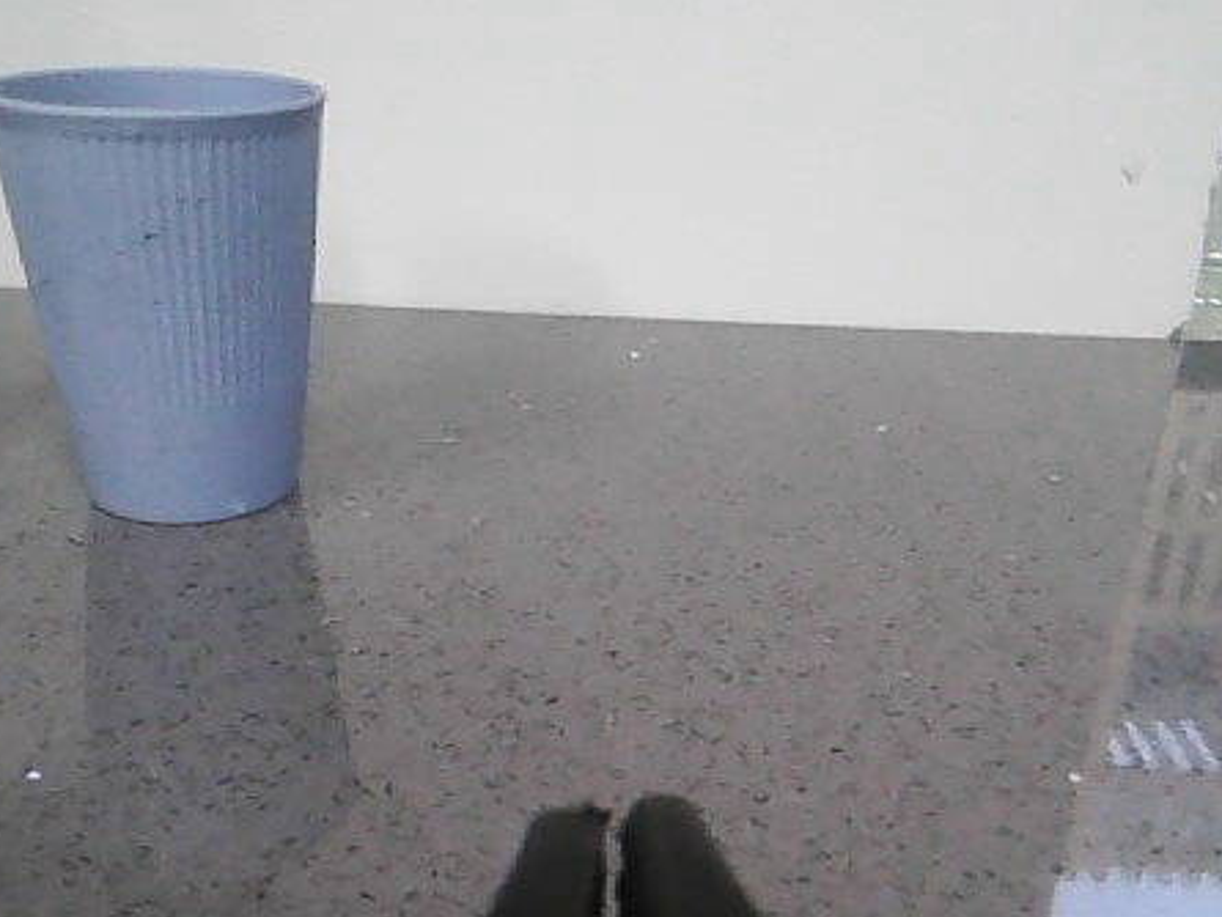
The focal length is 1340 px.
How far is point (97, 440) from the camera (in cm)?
35.4
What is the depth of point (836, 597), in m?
0.343
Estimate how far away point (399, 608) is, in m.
0.326
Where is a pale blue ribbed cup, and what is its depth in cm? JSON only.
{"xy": [160, 182], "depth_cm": 31.0}
